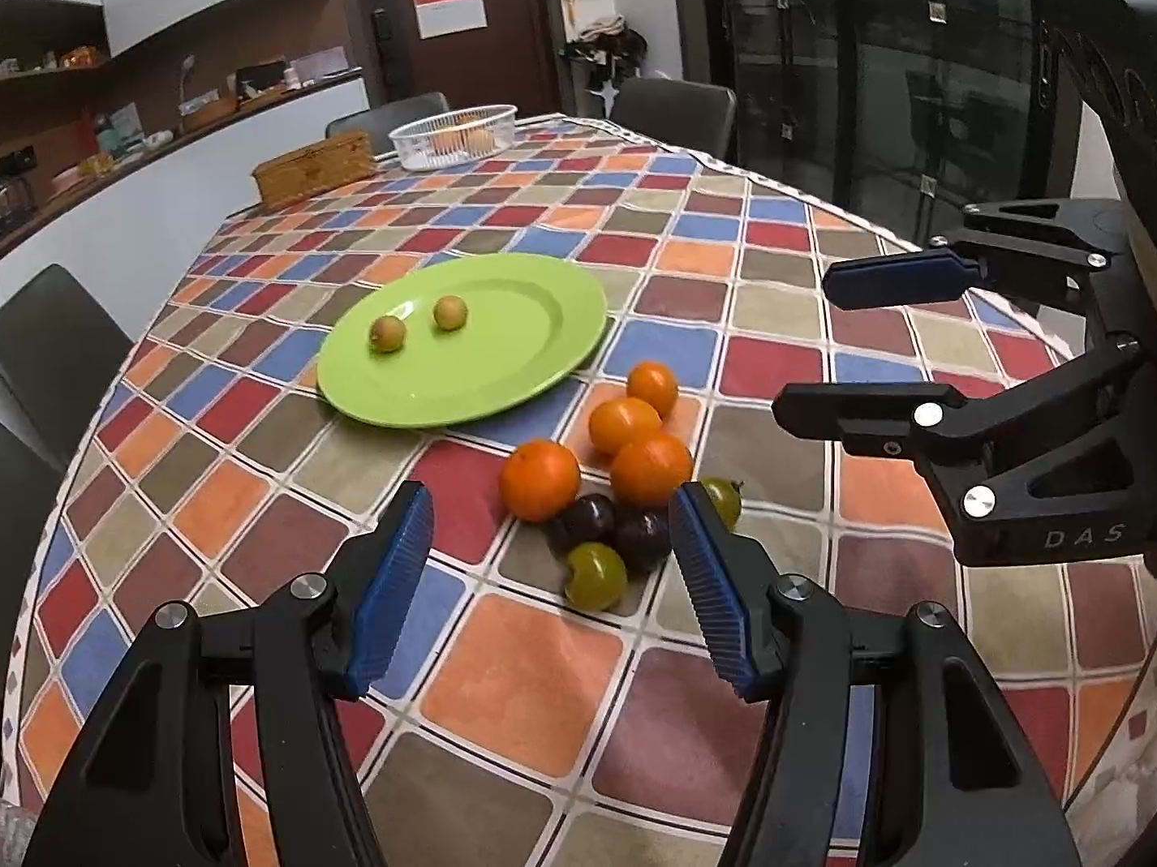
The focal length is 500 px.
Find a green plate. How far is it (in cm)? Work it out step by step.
Pixel: (536, 312)
Opposite edges: (320, 387), (603, 292)
Size in pixels = √((603 − 320)² + (387 − 292)²) = 299 px
Real size ≈ 21.6 cm
Distance = focal length × real size / size in pixels = 500 × 21.6 / 299 = 36.1 cm
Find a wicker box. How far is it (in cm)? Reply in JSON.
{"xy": [324, 165], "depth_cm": 87.8}
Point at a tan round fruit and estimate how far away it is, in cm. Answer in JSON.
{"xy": [387, 334], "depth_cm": 36.4}
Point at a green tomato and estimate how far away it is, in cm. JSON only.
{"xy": [599, 576], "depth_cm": 18.9}
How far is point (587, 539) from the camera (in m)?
0.210
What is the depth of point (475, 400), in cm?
29.7
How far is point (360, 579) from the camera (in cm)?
8.0
